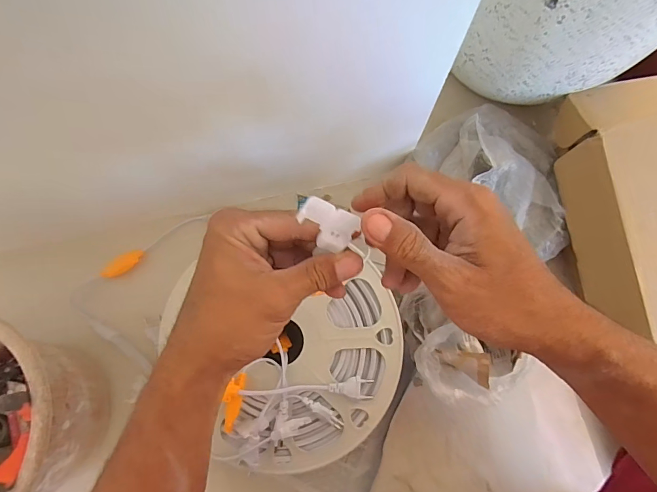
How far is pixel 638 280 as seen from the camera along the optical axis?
0.47 meters

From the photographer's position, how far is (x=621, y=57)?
1.459ft

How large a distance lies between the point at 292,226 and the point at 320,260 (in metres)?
0.03

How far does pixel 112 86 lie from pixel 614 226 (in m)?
0.80

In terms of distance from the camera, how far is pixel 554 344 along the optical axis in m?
0.21

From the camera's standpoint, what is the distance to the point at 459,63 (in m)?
0.54

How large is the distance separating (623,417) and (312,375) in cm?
31.9

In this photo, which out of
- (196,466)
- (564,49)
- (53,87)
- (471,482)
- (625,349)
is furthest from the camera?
(53,87)

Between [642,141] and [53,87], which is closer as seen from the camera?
[642,141]

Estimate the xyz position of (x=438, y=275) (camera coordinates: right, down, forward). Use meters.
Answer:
(0.063, 0.017, 0.219)

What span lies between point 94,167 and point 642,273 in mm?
845

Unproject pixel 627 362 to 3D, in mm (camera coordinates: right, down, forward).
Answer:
(158, 61, 201)

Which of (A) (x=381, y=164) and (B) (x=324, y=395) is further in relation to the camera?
(A) (x=381, y=164)

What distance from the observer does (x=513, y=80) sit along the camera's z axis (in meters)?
0.51

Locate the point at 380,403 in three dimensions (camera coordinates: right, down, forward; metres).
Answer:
(0.063, 0.192, 0.465)

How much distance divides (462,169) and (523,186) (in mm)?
86

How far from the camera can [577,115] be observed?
20.06 inches

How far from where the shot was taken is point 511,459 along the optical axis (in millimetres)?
538

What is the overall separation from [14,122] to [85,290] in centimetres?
27.8

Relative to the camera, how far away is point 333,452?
0.46 m

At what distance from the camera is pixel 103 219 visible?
68.9 cm

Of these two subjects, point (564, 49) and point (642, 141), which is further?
point (642, 141)

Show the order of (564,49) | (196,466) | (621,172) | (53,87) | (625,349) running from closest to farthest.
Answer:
(625,349) → (196,466) → (564,49) → (621,172) → (53,87)
